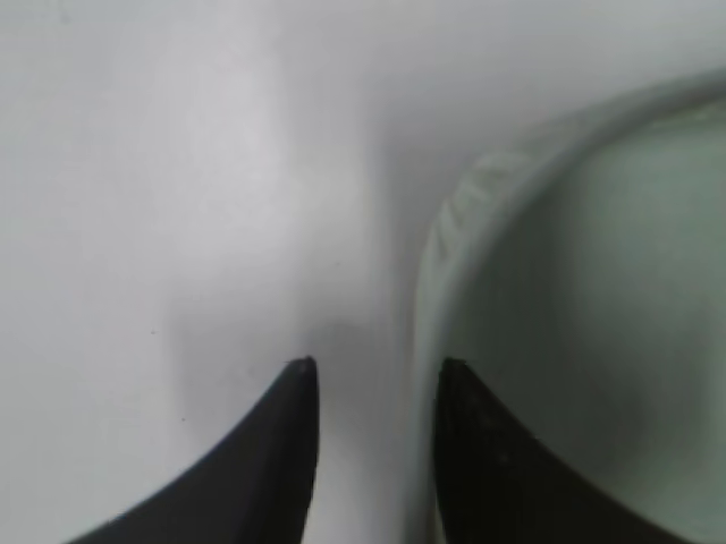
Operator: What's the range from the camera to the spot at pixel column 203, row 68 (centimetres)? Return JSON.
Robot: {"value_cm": 13.6}
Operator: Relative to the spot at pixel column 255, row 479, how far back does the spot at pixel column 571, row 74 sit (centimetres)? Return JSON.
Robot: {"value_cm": 6.3}
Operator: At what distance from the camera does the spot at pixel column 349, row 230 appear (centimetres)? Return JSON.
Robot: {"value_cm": 14.5}
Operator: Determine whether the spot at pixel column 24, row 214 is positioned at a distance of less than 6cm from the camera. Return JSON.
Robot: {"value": false}
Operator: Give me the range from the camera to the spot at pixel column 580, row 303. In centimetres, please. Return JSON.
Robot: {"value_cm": 15.7}
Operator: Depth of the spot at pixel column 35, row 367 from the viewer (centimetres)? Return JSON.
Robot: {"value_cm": 15.2}
